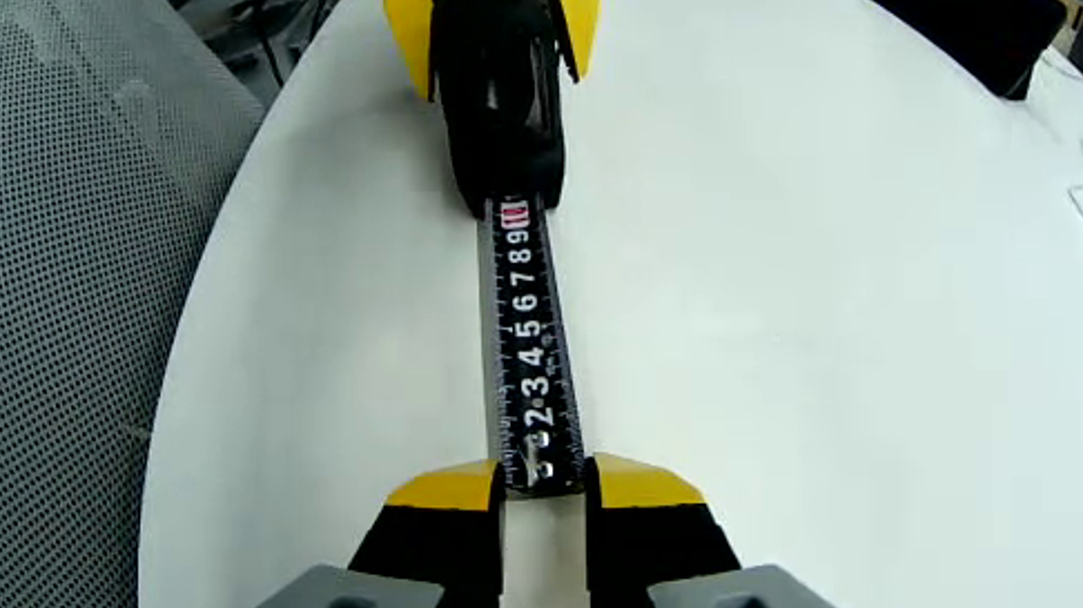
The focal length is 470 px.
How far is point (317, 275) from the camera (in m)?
0.183
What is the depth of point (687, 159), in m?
0.212
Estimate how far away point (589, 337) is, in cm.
15.7
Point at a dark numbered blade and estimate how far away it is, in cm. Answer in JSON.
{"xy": [540, 428], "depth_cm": 12.4}
